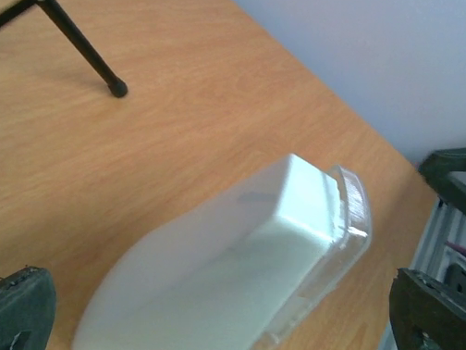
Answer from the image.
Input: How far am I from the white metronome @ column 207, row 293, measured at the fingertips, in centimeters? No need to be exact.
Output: 7
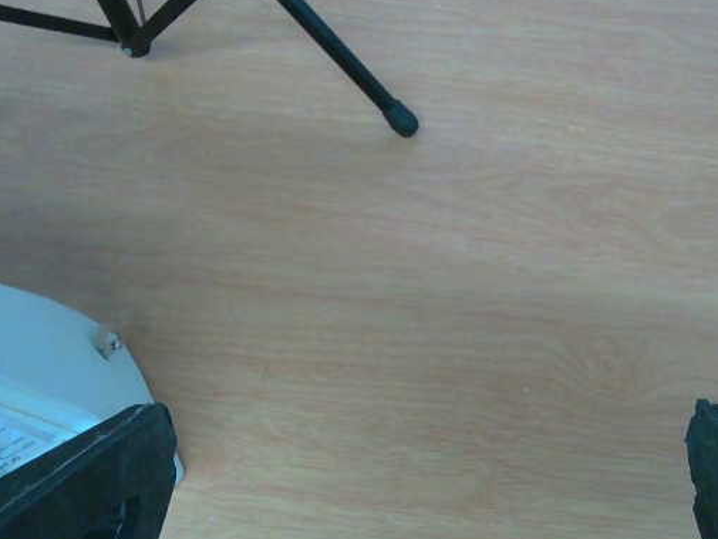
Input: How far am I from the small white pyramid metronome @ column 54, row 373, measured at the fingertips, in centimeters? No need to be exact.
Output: 21
